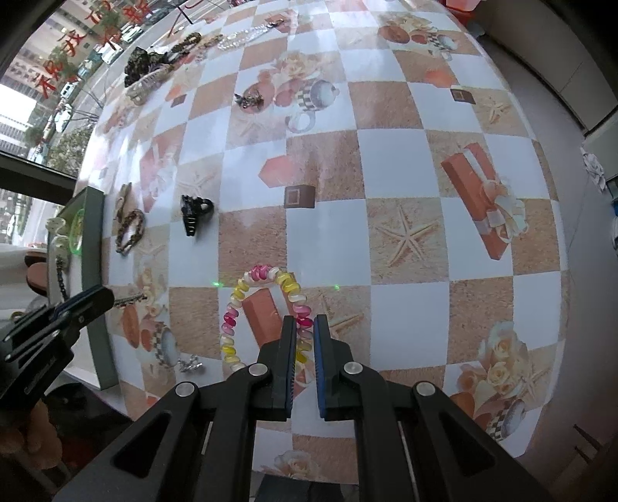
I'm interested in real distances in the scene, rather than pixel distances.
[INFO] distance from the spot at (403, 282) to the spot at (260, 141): 177 millimetres
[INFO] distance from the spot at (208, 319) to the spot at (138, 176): 214 millimetres
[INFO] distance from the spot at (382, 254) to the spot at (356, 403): 128 millimetres
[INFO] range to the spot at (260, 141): 202 millimetres
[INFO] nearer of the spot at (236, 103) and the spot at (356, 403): the spot at (356, 403)
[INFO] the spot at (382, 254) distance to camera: 170 millimetres
